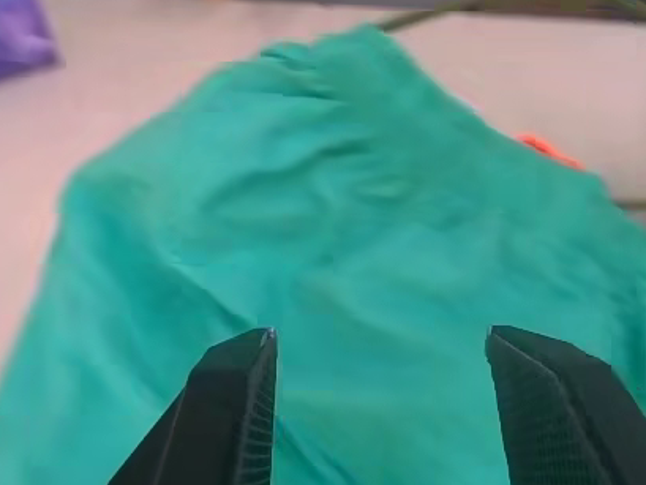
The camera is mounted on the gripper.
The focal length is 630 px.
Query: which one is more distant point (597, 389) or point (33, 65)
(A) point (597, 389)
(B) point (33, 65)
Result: B
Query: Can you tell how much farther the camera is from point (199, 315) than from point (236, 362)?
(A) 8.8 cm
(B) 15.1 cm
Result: B
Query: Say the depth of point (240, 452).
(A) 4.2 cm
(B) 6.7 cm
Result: B
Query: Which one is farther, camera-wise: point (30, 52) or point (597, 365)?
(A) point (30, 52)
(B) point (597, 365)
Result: A
